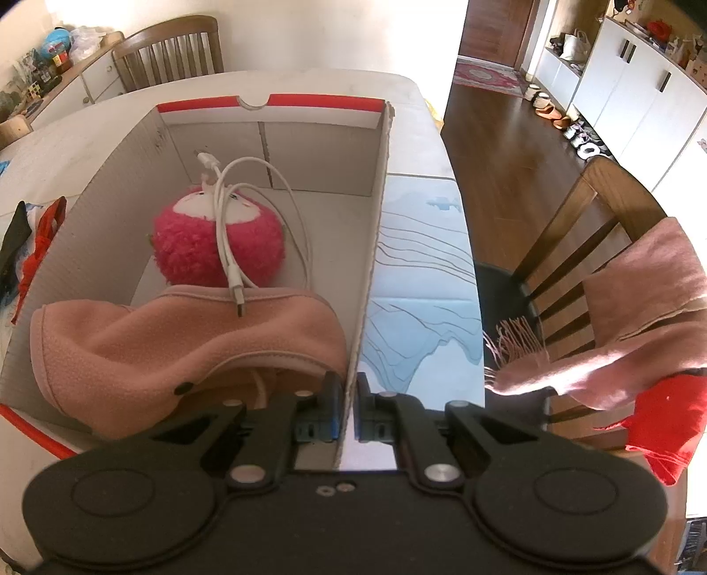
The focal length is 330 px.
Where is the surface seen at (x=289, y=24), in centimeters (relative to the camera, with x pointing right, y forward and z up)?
(-19.0, 82.8, 96.4)

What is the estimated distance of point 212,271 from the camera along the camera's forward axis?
194mm

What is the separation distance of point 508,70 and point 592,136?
1.09 metres

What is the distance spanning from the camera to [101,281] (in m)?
0.20

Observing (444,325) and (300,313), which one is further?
(444,325)

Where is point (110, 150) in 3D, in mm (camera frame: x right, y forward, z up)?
(-356, 370, 233)

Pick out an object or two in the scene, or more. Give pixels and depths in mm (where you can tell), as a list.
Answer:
- pink fleece cloth [146, 341]: 147 mm
- pink plush toy [195, 247]: 185 mm
- desk [424, 147]: 346 mm
- white cable [219, 213]
- cardboard box [371, 229]

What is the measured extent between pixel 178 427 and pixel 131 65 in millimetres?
1410

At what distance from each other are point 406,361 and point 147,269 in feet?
0.77

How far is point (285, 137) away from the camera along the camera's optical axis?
0.823ft

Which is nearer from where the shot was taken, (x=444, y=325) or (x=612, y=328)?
(x=444, y=325)

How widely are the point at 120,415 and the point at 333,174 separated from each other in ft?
0.82

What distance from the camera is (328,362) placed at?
161mm

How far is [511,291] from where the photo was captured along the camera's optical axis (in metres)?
0.61

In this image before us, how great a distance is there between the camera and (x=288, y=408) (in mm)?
84

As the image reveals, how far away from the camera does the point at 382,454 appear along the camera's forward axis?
199 mm

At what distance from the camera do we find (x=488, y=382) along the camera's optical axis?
0.52 meters

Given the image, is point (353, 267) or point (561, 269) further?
point (561, 269)
